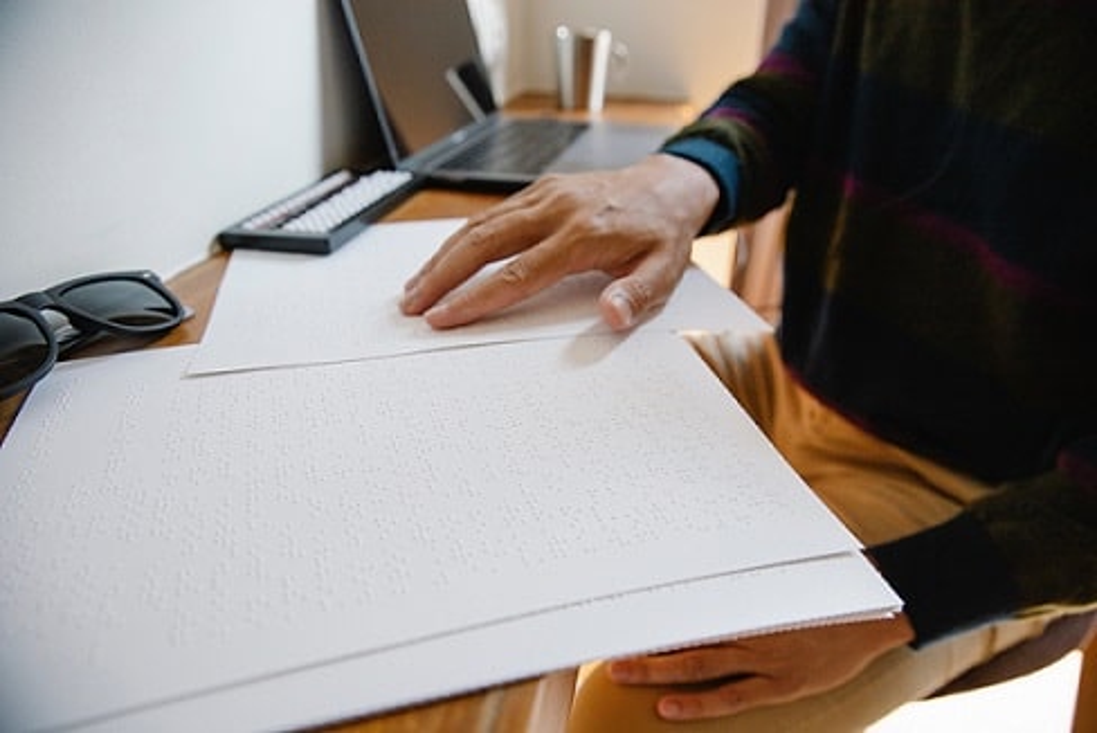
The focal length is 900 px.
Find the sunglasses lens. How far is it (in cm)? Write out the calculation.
Location: (124, 304)
Edges: (64, 293), (178, 313)
Size in pixels = √((178 - 64)² + (313 - 293)²) = 116 px
Actual size ≈ 5.5 cm
Distance = focal length · actual size / size in pixels = 900 · 5.5 / 116 = 42.7 cm
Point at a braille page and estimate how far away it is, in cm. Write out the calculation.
Location: (376, 320)
Edges: (214, 306), (740, 302)
Size in pixels = √((740 - 214)² + (306 - 302)²) = 526 px
Actual size ≈ 26.2 cm
Distance = focal length · actual size / size in pixels = 900 · 26.2 / 526 = 44.8 cm
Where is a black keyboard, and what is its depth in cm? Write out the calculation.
Location: (322, 212)
Edges: (223, 246), (416, 181)
Size in pixels = √((416 - 223)² + (246 - 181)²) = 204 px
Actual size ≈ 12.5 cm
Distance = focal length · actual size / size in pixels = 900 · 12.5 / 204 = 55.1 cm
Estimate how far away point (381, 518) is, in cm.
30.4
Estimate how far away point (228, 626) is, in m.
0.270
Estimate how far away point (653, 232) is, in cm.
47.7
